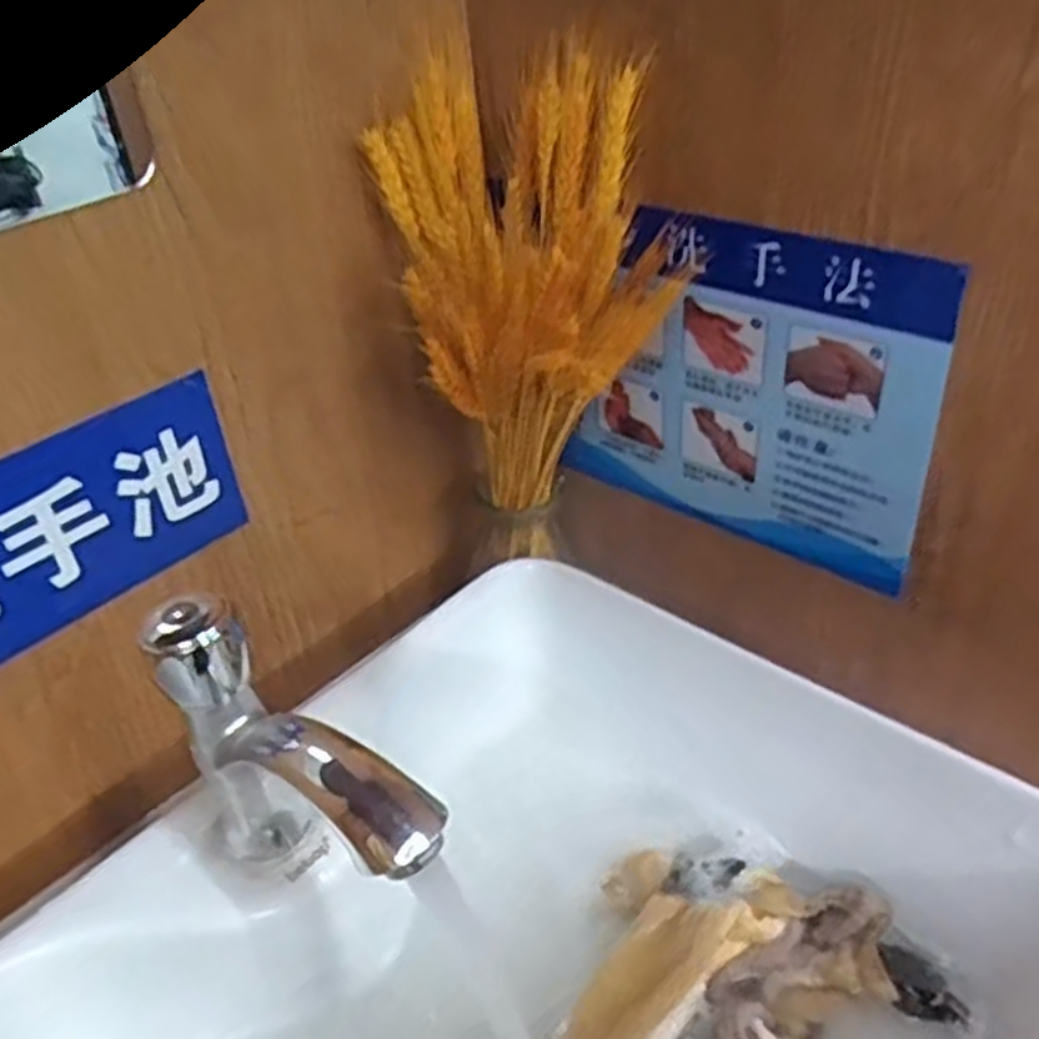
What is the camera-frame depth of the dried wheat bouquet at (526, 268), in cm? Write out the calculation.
Edges: (444, 45), (552, 557)
Physical size across the view ≈ 29.2 cm
Size in the image = √((552 - 444)² + (557 - 45)²) = 523 px
Focal length ≈ 930 px
Distance = focal length × physical size / size in the image = 930 × 29.2 / 523 = 51.9 cm
